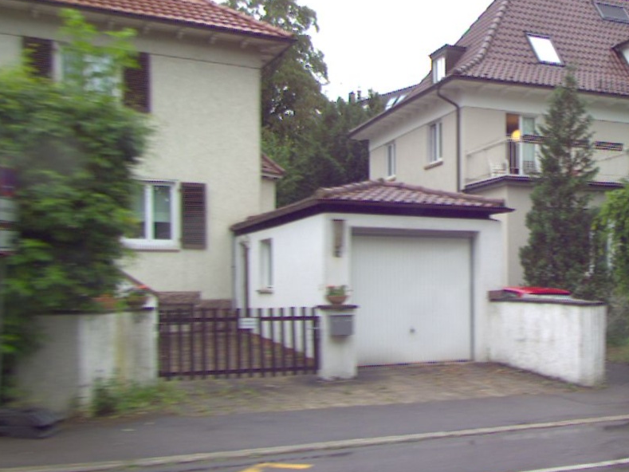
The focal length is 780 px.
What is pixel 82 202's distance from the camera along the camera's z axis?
8.76 metres

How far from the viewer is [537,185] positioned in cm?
1807

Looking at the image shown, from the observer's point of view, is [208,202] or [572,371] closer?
[572,371]

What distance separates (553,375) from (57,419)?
7244mm

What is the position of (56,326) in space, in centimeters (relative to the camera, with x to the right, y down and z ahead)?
(-274, 96, 908)

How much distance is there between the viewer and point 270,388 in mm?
11187

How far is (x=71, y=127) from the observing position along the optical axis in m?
8.77

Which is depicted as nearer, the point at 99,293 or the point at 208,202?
the point at 99,293

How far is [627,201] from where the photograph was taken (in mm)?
13968

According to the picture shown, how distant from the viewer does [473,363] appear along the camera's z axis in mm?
13446

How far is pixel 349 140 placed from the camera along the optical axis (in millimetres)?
33027

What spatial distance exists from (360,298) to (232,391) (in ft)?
12.1

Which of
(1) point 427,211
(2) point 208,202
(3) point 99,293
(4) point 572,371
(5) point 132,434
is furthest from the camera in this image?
(2) point 208,202

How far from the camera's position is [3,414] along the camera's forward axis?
8.12 metres

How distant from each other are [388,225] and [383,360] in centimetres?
233

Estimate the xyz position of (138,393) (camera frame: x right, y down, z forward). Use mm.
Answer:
(-2265, 2009, 10766)

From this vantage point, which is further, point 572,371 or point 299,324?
point 299,324

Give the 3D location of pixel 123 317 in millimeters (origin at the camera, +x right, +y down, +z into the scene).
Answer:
(-2494, 1069, 11090)

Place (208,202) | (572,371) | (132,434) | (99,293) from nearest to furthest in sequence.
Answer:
(132,434) < (99,293) < (572,371) < (208,202)

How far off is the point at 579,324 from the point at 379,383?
10.7ft

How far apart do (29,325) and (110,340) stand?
5.80 feet

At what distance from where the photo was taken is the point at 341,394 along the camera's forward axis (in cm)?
1042

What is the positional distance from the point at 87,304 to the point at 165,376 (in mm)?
3536
